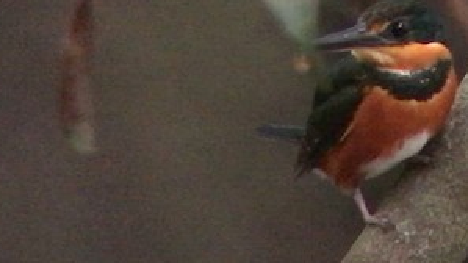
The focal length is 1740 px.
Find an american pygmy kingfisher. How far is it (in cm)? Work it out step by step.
Pixel: (376, 97)
Endpoints: (327, 179), (428, 8)
Span in the image = √((428 − 327)² + (179 − 8)²) = 199 px
Real span ≈ 7.0 cm
Distance = focal length × real span / span in the image = 1740 × 7.0 / 199 = 61.2 cm
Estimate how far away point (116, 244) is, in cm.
85.1
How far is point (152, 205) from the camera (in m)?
0.850
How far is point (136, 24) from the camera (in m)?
0.825
